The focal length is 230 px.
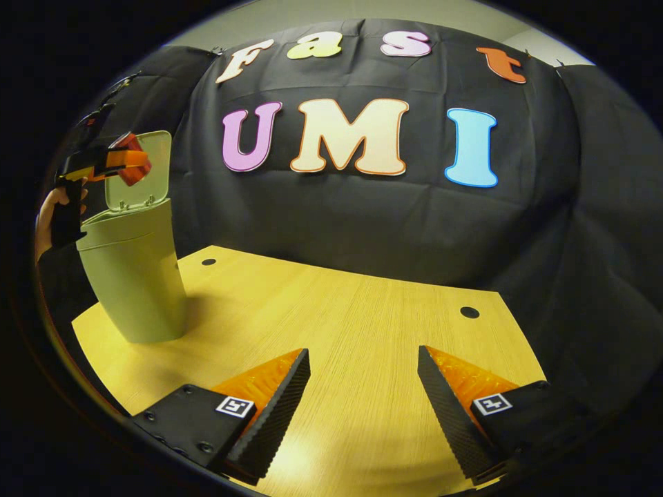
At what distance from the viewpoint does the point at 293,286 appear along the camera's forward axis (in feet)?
1.962

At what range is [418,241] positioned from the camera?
625mm

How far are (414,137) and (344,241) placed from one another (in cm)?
41.5

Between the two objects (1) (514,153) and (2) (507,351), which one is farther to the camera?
(1) (514,153)

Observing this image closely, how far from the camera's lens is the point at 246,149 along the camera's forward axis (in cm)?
71.6

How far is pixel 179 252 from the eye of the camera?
877 millimetres

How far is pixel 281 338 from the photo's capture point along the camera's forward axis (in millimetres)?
391

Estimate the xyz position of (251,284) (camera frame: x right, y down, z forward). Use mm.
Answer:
(-222, 106, 589)

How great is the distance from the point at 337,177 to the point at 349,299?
0.394 meters

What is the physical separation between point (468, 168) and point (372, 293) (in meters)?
0.479

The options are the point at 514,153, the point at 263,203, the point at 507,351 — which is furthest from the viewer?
the point at 263,203

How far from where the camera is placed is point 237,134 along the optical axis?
0.706 m

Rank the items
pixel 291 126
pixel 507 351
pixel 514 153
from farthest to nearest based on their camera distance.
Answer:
pixel 291 126 > pixel 514 153 > pixel 507 351

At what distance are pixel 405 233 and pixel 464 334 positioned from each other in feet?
1.168

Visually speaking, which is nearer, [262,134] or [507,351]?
[507,351]

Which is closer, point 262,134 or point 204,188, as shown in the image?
point 262,134

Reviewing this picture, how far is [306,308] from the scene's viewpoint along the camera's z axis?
1.623 ft

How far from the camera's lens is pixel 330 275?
66.7 cm

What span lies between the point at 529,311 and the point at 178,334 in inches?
41.79

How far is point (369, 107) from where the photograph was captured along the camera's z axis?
55.5 cm

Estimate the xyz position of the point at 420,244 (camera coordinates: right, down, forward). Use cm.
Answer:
(25.8, -1.9, 62.4)

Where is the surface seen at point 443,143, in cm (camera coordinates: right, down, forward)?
(29.7, -34.5, 52.3)

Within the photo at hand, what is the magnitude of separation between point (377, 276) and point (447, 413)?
63.8 centimetres
